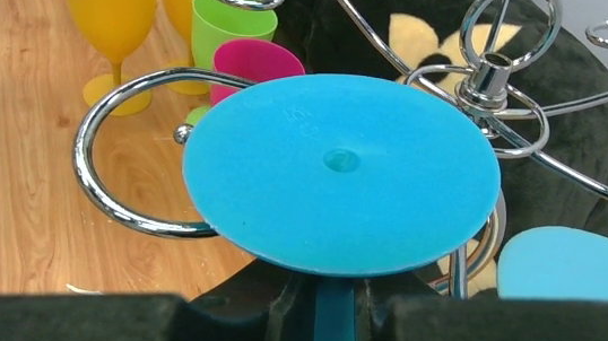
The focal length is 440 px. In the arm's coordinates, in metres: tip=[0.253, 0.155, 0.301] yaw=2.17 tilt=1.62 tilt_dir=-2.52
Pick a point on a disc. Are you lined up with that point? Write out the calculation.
Disc: pixel (330, 174)
Spot straight below the gripper: (336, 220)
Gap right in the image ≈ -0.016 m
Gap up in the image ≈ -0.020 m (measured parallel to the ground, though from here the point appears above the landing spot)
Image right, in the arm's axes = (cos(yaw), sin(yaw)) = (cos(2.17), sin(2.17)) = (-0.564, 0.826)
Image up, in the arm's axes = (-sin(yaw), cos(yaw)) = (-0.826, -0.564)
Move = gap right · image right + gap up · image up = -0.016 · (-0.564, 0.826) + (-0.020) · (-0.826, -0.564) = (0.026, -0.002) m
Goal = tip + move = (0.253, 0.155) + (0.026, -0.002) = (0.279, 0.153) m
Length of the move = √(0.026² + (-0.002)²) = 0.026 m
Lined up (within 0.02 m)? 0.026 ≥ 0.02, so no
